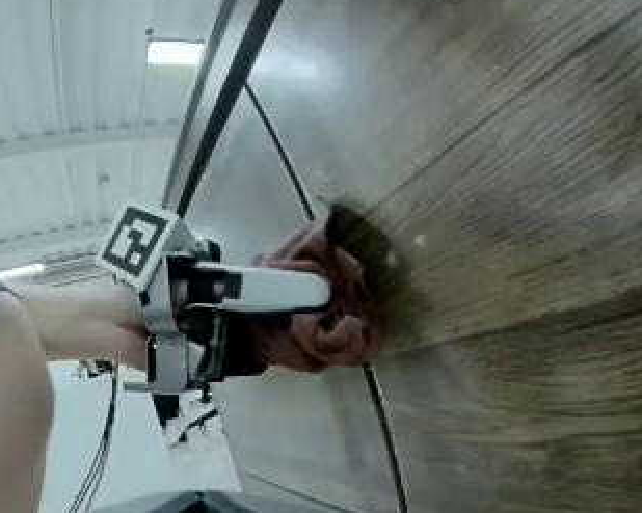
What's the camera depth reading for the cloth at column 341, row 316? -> 22.4 cm.
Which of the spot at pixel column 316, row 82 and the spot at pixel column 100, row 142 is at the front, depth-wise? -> The spot at pixel column 316, row 82.
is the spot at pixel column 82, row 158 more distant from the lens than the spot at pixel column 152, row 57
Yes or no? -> Yes.
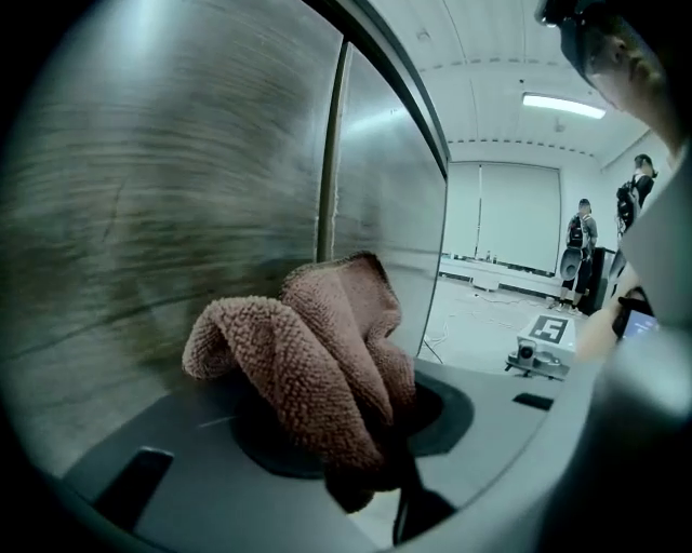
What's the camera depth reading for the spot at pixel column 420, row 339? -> 39.3 cm.
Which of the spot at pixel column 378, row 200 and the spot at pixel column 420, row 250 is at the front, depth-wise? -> The spot at pixel column 378, row 200.
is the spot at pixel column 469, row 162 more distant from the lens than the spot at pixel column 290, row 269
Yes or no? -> Yes.
